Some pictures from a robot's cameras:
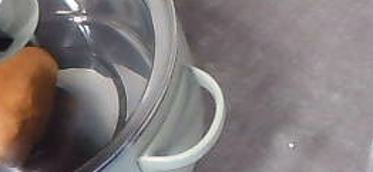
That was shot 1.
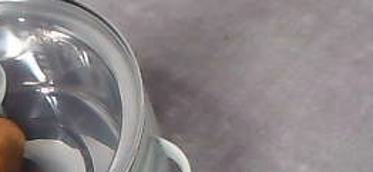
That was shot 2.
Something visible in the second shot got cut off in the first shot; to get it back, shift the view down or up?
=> up
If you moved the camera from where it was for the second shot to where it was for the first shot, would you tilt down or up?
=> down
